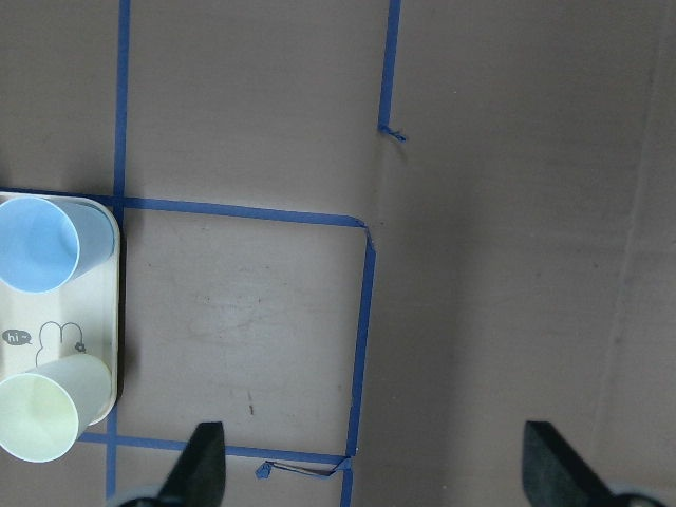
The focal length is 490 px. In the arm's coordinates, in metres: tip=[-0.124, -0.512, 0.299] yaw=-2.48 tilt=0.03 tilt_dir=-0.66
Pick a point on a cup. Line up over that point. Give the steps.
Cup: at (50, 401)
Spot straight below the gripper: (358, 288)
Offset right in the image ≈ -0.297 m
Offset up in the image ≈ -0.102 m
Image right, in the arm's axes = (cos(yaw), sin(yaw)) = (cos(-2.48), sin(-2.48)) = (-0.789, -0.614)
Image up, in the arm's axes = (-sin(yaw), cos(yaw)) = (0.614, -0.789)
Move = offset right × image right + offset up × image up = -0.297 × (-0.789, -0.614) + (-0.102) × (0.614, -0.789) = (0.172, 0.263) m
New position = tip + move = (-0.124, -0.512) + (0.172, 0.263) = (0.048, -0.249) m
Distance to move = √(0.172² + 0.263²) = 0.314 m
Lined up before the move (within 0.02 m)? 0.314 ≥ 0.02, so no
